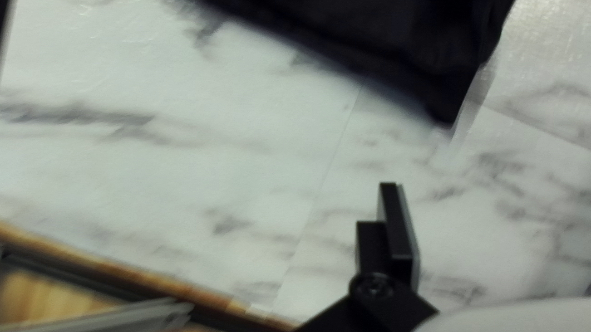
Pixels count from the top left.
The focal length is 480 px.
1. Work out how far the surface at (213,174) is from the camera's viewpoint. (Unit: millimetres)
Estimated at 467 millimetres.
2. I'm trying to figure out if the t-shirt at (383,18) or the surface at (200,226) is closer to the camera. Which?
The t-shirt at (383,18), I think.
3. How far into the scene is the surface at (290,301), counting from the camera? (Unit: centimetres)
Roughly 49.7 centimetres from the viewpoint.
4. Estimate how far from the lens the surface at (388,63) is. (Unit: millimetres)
I'd estimate 417 millimetres.
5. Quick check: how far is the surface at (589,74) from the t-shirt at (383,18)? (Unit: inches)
Just about 8.0 inches.
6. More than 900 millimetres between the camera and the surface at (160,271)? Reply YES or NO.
NO
